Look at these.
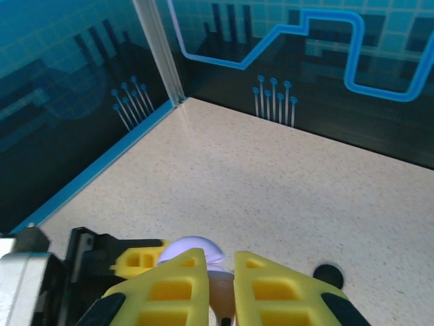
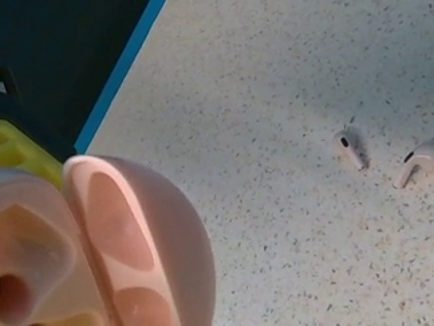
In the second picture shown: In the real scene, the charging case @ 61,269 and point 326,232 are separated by 25cm, point to point.
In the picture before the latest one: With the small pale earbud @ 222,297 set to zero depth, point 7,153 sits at 52cm.
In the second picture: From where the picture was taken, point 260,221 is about 38cm away.
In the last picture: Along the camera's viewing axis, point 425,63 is 32cm out.
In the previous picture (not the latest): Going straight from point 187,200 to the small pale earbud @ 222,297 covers 54cm.
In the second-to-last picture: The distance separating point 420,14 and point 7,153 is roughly 85cm.
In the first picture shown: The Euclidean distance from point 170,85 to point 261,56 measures 37cm.
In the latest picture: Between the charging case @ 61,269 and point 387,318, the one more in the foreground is the charging case @ 61,269.
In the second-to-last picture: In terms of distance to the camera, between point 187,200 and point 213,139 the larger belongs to point 213,139.
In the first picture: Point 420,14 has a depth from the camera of 41cm.
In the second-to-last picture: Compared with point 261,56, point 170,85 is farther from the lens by 26cm.
